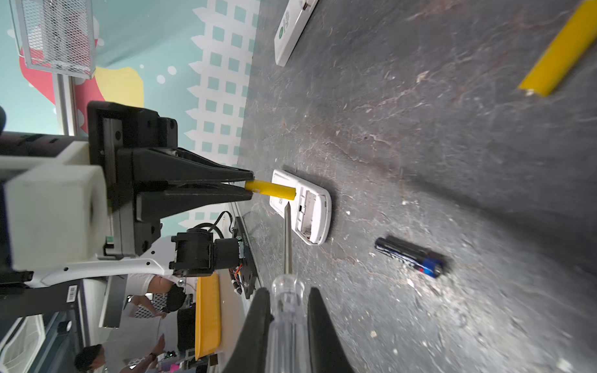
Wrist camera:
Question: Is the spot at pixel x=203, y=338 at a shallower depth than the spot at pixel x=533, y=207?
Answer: No

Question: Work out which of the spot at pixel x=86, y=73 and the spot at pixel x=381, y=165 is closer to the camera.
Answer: The spot at pixel x=381, y=165

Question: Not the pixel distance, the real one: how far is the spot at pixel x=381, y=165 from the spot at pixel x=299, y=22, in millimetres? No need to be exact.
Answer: 234 millimetres

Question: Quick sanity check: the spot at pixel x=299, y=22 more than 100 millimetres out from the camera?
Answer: Yes

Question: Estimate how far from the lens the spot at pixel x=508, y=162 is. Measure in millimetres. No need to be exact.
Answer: 106 millimetres

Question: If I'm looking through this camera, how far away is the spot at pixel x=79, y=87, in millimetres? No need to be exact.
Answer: 507 millimetres

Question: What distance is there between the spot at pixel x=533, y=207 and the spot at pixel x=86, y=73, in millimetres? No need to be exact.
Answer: 748 millimetres

